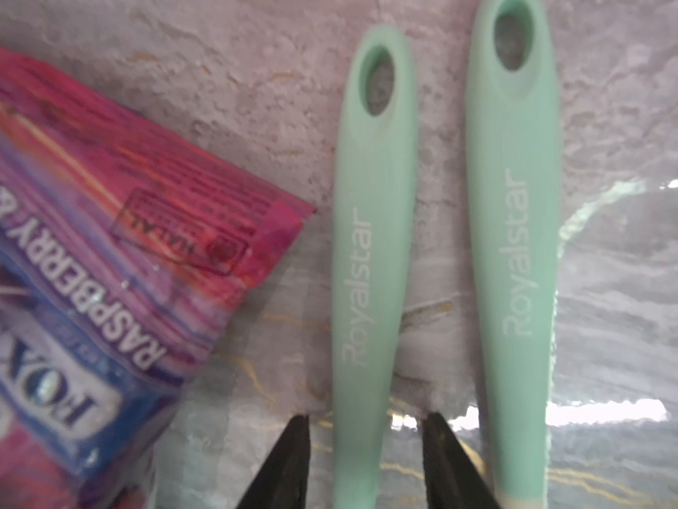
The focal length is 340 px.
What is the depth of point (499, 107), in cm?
7.1
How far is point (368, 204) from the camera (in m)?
0.075
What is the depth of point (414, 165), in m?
0.076
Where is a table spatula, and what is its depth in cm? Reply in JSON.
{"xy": [372, 256], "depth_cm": 7.7}
